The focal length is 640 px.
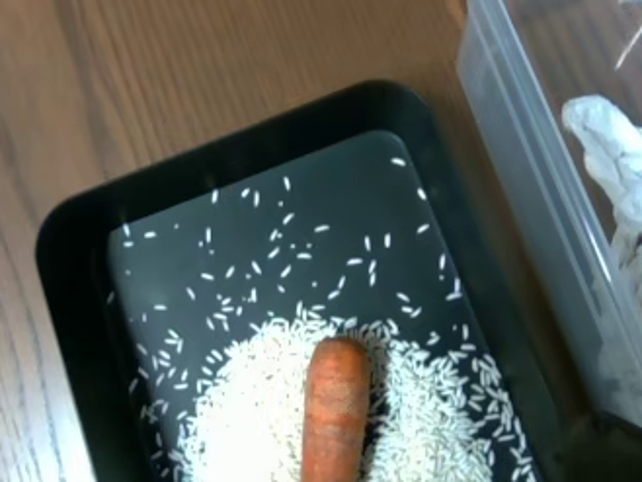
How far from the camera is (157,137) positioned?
12.66 inches

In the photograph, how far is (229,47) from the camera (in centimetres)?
32.5

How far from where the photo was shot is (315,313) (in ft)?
0.990

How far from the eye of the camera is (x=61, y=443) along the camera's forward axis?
306 millimetres

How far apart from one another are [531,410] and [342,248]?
10.9 centimetres

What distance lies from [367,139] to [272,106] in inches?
2.03

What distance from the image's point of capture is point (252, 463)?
11.61 inches

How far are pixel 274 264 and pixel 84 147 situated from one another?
120mm

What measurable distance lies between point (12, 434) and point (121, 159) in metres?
0.150

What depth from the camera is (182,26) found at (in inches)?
12.92

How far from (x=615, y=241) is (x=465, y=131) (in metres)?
0.085

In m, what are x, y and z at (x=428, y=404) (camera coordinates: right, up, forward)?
(0.048, -0.074, 0.293)

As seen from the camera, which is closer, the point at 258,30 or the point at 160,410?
the point at 160,410

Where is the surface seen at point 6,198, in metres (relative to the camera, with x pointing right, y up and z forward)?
(-0.168, 0.023, 0.324)

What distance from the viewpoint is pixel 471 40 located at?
25.9cm

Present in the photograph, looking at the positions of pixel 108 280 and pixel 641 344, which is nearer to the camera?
pixel 641 344

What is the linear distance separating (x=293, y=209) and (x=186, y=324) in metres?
0.077

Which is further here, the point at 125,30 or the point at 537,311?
the point at 125,30

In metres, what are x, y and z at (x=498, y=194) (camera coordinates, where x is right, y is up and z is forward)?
(0.083, 0.022, 0.308)

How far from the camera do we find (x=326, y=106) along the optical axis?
0.284 meters

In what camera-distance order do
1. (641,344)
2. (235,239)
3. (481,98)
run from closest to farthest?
(641,344), (481,98), (235,239)

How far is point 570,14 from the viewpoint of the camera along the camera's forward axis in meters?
0.313

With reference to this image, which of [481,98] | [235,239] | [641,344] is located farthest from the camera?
[235,239]
